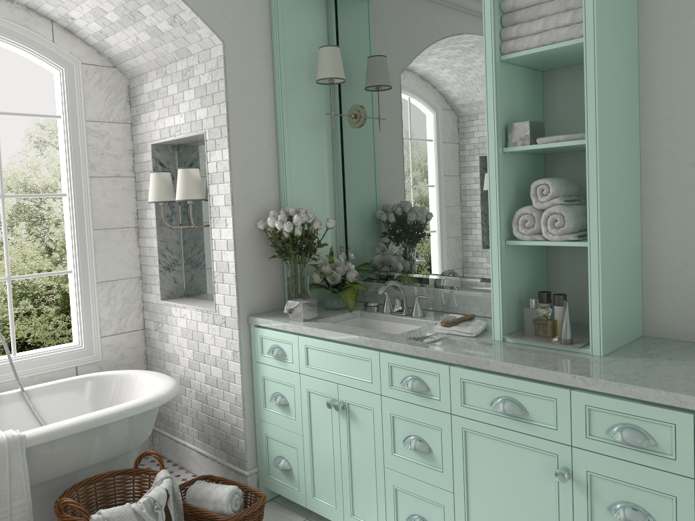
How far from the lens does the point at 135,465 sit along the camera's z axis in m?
3.09

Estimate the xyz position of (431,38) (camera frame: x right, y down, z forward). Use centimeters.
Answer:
(47, -111, 339)

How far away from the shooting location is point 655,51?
8.44ft

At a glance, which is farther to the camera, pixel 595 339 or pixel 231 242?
pixel 231 242

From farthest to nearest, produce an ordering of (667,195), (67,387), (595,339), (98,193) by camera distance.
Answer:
(98,193)
(67,387)
(667,195)
(595,339)

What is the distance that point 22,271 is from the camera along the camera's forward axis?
8.52 meters

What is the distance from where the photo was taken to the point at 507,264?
2.73 meters

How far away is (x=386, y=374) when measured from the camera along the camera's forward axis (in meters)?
2.84

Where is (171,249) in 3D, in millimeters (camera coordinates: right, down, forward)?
(-1248, 105, 4261)

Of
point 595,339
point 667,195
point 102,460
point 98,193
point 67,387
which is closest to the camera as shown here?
point 595,339

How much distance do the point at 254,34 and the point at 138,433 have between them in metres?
2.41

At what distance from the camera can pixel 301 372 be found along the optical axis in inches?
129

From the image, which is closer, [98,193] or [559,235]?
[559,235]

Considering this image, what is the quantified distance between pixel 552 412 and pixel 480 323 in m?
0.76

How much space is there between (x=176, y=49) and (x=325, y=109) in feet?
3.26

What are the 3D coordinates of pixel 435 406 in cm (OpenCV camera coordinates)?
(39, 75, 264)

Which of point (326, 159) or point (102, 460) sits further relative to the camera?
point (326, 159)

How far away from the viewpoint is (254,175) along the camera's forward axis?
3.63 metres

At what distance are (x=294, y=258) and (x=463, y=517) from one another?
63.9 inches

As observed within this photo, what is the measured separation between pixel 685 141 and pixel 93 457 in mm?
3222

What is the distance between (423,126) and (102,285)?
2.47m

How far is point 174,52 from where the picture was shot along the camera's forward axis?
376 cm

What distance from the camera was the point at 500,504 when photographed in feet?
8.04
